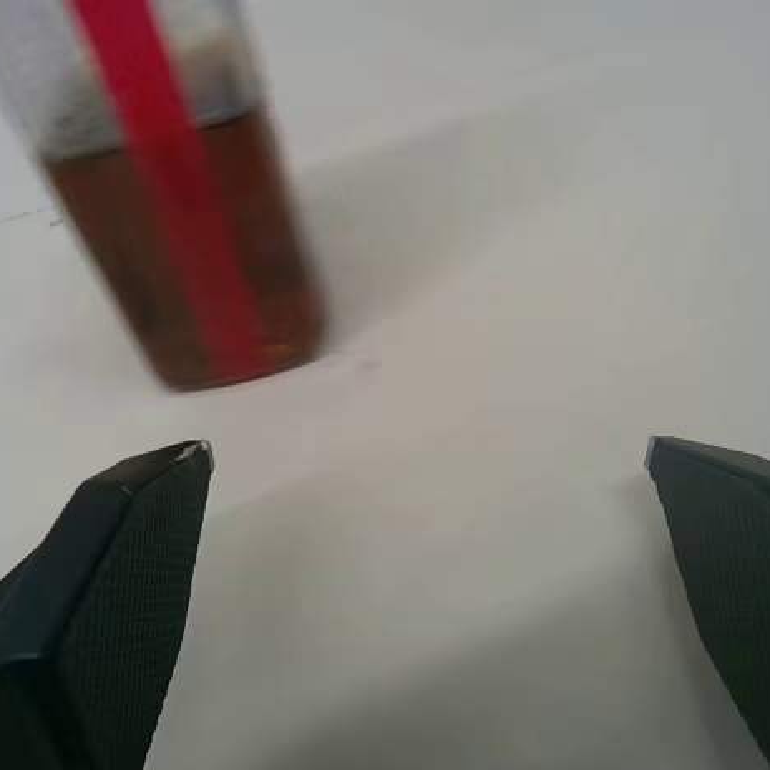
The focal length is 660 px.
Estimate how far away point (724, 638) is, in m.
0.079
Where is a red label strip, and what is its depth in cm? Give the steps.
Pixel: (166, 145)
Opposite edges: (150, 192), (212, 169)
Size in the image = sqrt((212 - 150)^2 + (192 - 169)^2) = 66 px
Physical size: about 1.3 cm
Depth = focal length * physical size / size in the image = 660 * 1.3 / 66 = 13.0 cm
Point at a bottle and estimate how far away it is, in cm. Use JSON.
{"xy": [133, 95], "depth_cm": 11.4}
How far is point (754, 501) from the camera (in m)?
0.075
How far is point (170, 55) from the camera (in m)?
0.112
